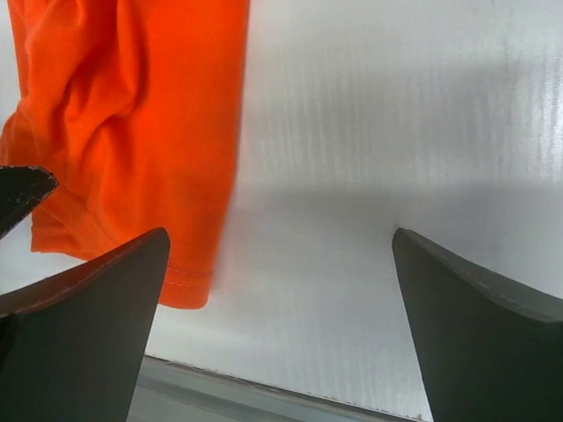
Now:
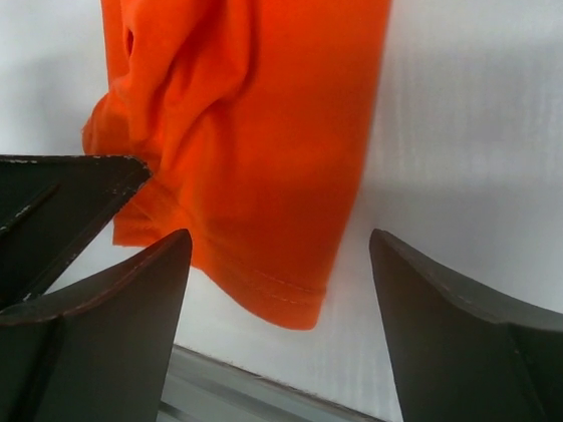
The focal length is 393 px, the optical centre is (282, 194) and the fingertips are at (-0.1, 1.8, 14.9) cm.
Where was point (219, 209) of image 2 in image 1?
[122, 212]
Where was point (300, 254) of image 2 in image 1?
[187, 244]
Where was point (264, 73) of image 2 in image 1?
[153, 93]
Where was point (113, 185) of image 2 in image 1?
[17, 195]
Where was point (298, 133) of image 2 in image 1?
[183, 143]
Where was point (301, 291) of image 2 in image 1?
[186, 274]
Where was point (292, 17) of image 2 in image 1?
[173, 46]
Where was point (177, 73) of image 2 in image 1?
[74, 94]
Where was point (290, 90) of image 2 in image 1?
[175, 107]
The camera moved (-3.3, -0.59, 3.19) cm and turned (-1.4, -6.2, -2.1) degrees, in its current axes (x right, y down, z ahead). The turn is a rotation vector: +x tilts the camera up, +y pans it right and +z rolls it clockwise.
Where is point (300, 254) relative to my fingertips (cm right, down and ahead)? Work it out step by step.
In image 1: (187, 244)
Lens distortion: small
Without the rotation = (187, 244) rotated by (1.4, 6.2, 2.1) degrees = (230, 231)
Disparity in x = 230 - 300 = -70 px
Pixels from centre = 230 - 282 = -52 px
Depth = (focal length * move right - pixels from centre * move ahead) / disparity = (393 * (-3.3) - (-52) * 3.19) / (-70) = (-1296.9 - (-165.88)) / (-70) = -1131.02 / (-70) = 16.2 cm
Right of the camera = (x - centre x) * depth / focal length = (300 - 282) * 16.2 / 393 = 0.7 cm
Down from the camera = (y - centre y) * depth / focal length = (254 - 194) * 16.2 / 393 = 2.5 cm
From the fingertips = (right, down, depth) - fingertips = (0.7, 2.5, 16.2) - (-0.1, 1.8, 14.9) = (0.8, 0.7, 1.3) cm
Would the fingertips close on that exact spot? maybe
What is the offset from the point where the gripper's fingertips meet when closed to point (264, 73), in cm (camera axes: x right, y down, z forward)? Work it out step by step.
In image 1: (153, 93)
Lens distortion: small
Without the rotation = (153, 93) rotated by (1.4, 6.2, 2.1) degrees = (202, 82)
Disparity in x = 202 - 264 = -62 px
Pixels from centre = 202 - 282 = -80 px
Depth = (focal length * move right - pixels from centre * move ahead) / disparity = (393 * (-3.3) - (-80) * 3.19) / (-62) = (-1296.9 - (-255.2)) / (-62) = -1041.7 / (-62) = 16.8 cm
Right of the camera = (x - centre x) * depth / focal length = (264 - 282) * 16.8 / 393 = -0.8 cm
Down from the camera = (y - centre y) * depth / focal length = (73 - 194) * 16.8 / 393 = -5.2 cm
From the fingertips = (right, down, depth) - fingertips = (-0.8, -5.2, 16.8) - (-0.1, 1.8, 14.9) = (-0.7, -7.0, 1.9) cm
Would the fingertips close on that exact spot? no
